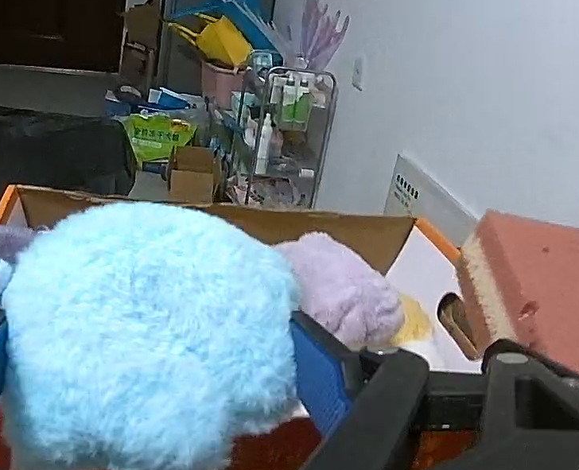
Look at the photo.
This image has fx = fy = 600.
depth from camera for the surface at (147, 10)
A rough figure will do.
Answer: around 3.9 m
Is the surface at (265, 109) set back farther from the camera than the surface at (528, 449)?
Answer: yes
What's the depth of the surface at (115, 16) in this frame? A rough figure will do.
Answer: around 4.2 m
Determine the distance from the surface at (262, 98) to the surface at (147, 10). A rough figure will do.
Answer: around 2.4 m
